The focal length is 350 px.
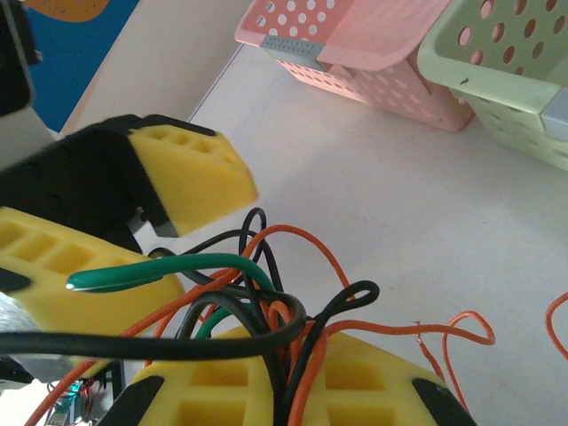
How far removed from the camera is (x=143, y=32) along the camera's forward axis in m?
0.529

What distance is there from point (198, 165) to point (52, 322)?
0.080 meters

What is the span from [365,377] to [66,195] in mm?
140

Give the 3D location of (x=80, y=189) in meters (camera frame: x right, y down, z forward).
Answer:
(-0.090, -0.010, 0.154)

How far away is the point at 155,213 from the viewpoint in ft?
0.575

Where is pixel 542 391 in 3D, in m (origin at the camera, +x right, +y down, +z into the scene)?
(0.108, 0.074, 0.144)

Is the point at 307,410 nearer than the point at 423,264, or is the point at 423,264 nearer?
the point at 307,410

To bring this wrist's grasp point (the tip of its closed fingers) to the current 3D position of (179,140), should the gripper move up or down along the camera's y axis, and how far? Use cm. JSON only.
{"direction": "up", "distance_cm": 6.6}

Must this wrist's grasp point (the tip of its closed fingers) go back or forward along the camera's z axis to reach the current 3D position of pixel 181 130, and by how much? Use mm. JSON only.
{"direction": "forward", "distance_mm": 67}

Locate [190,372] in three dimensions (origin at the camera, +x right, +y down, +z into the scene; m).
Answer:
(-0.017, 0.030, 0.065)

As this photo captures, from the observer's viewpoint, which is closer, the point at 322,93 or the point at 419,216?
the point at 419,216

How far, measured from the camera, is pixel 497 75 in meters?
0.123

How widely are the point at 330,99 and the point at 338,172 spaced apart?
0.270 feet

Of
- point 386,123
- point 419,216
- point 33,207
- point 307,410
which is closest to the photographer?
point 307,410

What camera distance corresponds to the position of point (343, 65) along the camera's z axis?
18.7 centimetres

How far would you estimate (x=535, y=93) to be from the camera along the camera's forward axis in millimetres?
112

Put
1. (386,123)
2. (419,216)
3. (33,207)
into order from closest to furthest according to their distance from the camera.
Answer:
(33,207) → (419,216) → (386,123)

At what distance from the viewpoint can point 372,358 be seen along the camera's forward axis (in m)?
0.070

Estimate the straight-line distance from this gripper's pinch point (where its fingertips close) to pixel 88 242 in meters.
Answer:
0.063

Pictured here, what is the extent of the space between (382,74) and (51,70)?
517 mm

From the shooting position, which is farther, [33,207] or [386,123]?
[386,123]

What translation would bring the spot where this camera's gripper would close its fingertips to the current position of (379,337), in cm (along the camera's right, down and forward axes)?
(5.5, 3.8, 10.7)

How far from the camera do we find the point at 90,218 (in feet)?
0.519

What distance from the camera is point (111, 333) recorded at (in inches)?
3.63

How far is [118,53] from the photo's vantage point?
53.0 cm

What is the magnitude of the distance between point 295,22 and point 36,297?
1.065ft

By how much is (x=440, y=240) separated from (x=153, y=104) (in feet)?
1.771
